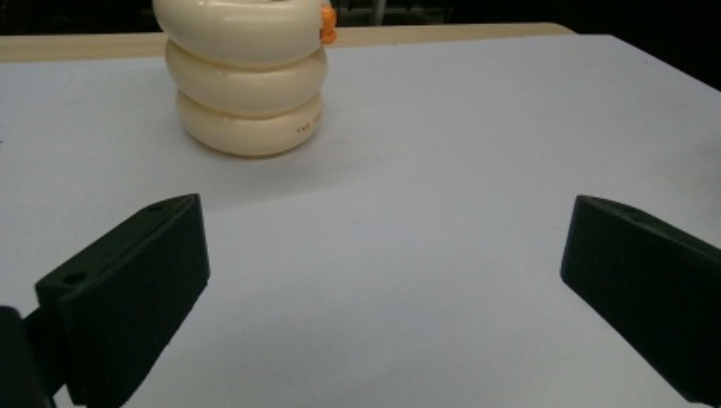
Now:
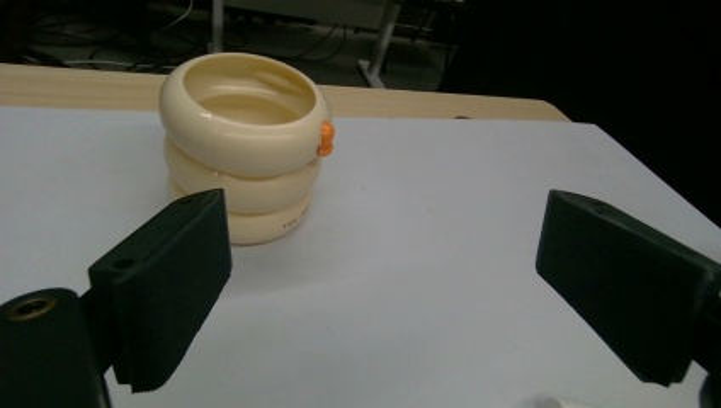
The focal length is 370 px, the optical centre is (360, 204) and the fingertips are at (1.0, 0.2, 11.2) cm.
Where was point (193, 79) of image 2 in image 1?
out of view
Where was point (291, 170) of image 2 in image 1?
[297, 60]
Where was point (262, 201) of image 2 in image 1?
[272, 97]
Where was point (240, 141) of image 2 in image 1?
[239, 24]
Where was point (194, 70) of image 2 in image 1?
out of view
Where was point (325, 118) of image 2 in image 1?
[324, 2]
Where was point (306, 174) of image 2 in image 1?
[314, 69]
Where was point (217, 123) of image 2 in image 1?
[213, 6]
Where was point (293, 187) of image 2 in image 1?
[302, 82]
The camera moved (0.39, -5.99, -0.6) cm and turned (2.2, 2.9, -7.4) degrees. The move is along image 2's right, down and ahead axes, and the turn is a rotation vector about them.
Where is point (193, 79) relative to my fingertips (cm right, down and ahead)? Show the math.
Same point in image 1: out of view, so can't triangulate
Depth by eye ~ 22.5 cm
Right of the camera ~ -10.3 cm
Down from the camera ~ -7.7 cm
From the fingertips = (right, down, depth) - fingertips = (-10.3, -7.7, 22.5) - (1.0, 0.2, 11.2) = (-11.3, -7.9, 11.3) cm
Between the fingers? no
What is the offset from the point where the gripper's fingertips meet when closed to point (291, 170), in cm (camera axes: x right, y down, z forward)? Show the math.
Same point in image 1: (297, 60)
Lens distortion: small
Corrected for the turn = (297, 60) rotated by (-2.2, -2.9, 7.4) degrees = (297, 67)
Shift in y = 67 - 170 = -103 px
Pixels from centre = 67 - 204 = -137 px
Depth = (focal length * move down - pixels from centre * move ahead) / shift = (370 * (-5.99) - (-137) * (-0.6)) / (-103) = (-2216.3 - 82.2) / (-103) = -2298.5 / (-103) = 22.3 cm
Right of the camera = (x - centre x) * depth / focal length = (291 - 360) * 22.3 / 370 = -4.2 cm
Down from the camera = (y - centre y) * depth / focal length = (170 - 204) * 22.3 / 370 = -2.0 cm
From the fingertips = (right, down, depth) - fingertips = (-4.2, -2.0, 22.3) - (1.0, 0.2, 11.2) = (-5.2, -2.2, 11.1) cm
Between the fingers? no
